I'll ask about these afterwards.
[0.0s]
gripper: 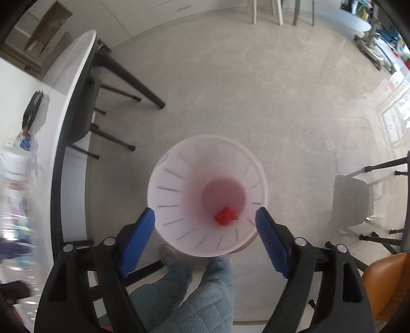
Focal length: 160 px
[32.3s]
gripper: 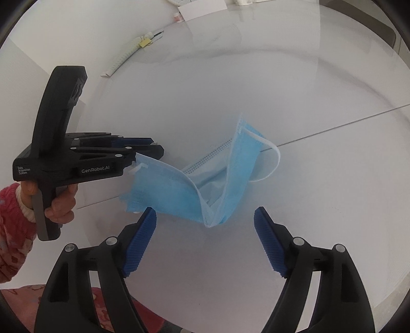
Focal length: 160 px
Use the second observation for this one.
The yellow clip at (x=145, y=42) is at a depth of 451 mm.
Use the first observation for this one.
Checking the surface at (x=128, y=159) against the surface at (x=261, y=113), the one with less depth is the surface at (x=261, y=113).
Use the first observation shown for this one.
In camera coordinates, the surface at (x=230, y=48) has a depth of 948 mm.
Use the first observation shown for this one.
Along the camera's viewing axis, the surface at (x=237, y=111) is 838 mm out.
